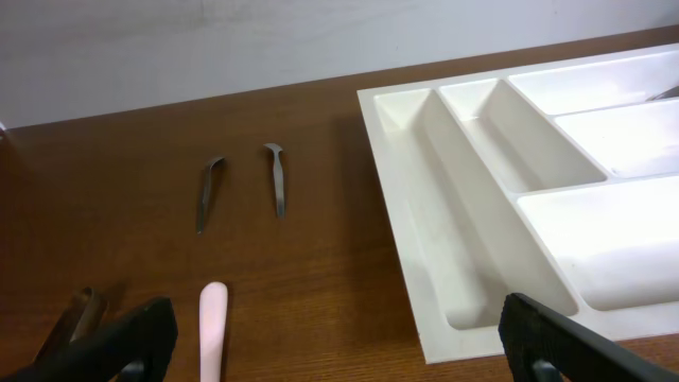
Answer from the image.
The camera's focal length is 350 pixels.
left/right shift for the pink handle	Left: 101 mm
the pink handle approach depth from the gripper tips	138 mm
